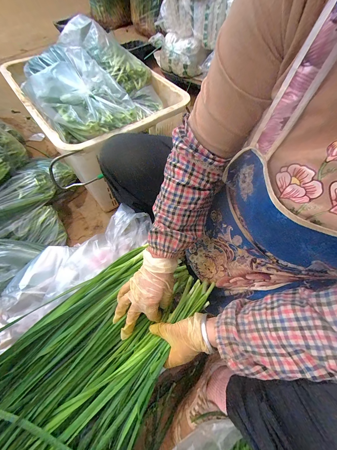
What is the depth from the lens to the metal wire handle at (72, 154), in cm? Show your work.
Opposite edges: (62, 190), (101, 173)
True size across the line of sight ≈ 12.1 cm
Apparent size = √((101 - 62)² + (190 - 173)²) = 43 px
Focal length ≈ 190 px
Depth = focal length × true size / apparent size = 190 × 12.1 / 43 = 53.5 cm
